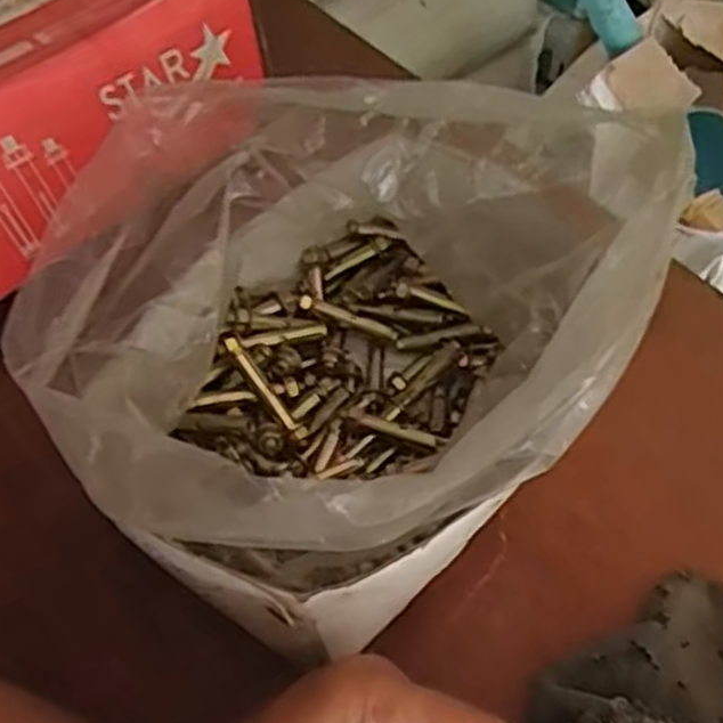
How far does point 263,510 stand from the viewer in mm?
248

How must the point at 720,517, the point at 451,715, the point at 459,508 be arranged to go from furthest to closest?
1. the point at 720,517
2. the point at 459,508
3. the point at 451,715

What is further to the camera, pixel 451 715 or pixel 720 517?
pixel 720 517

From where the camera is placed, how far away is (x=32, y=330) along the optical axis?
293 millimetres

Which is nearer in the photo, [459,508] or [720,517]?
[459,508]

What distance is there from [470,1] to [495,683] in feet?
2.551

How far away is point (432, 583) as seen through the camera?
0.339 metres

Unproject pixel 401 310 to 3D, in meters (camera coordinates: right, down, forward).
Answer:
(0.020, -0.021, 0.400)

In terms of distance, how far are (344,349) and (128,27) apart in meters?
0.160

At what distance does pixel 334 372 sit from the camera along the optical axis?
387mm

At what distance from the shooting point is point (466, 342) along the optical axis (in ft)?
1.282

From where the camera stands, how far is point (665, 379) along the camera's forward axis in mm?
388

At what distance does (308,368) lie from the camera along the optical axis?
390mm

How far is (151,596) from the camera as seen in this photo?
36.1 cm

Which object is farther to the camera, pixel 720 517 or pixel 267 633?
pixel 720 517

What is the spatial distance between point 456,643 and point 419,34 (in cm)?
73.2

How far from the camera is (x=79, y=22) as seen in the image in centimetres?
40.8

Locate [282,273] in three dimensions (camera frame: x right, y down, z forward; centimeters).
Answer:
(-3.3, -3.7, 40.1)

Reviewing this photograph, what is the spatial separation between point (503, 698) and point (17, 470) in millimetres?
226

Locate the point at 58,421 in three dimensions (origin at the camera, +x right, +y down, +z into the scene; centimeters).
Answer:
(-9.2, 2.0, 28.7)

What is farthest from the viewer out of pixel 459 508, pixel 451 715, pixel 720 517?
pixel 720 517

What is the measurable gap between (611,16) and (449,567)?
0.423 metres

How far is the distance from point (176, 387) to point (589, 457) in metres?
0.172
